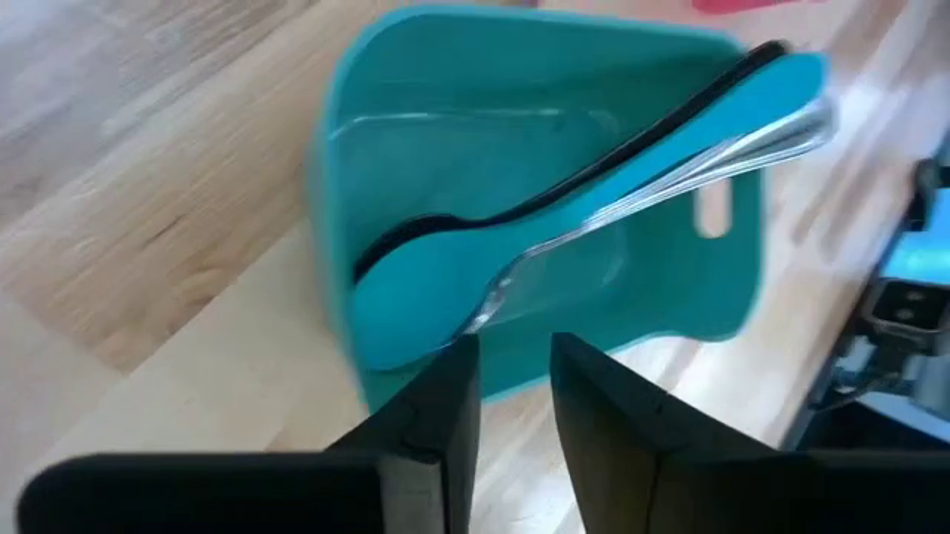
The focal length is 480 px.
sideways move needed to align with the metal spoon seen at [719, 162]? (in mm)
Right by 71mm.

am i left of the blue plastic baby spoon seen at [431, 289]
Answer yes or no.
No.

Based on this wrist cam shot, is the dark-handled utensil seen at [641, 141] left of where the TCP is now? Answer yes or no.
No.

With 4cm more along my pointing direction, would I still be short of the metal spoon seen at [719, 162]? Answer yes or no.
Yes.

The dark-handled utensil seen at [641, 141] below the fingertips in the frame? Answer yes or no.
No.

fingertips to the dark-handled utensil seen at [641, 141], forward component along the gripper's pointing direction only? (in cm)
About 6.7cm.

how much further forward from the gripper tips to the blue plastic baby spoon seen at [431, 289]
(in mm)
About 44mm.

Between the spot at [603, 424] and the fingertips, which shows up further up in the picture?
The fingertips.

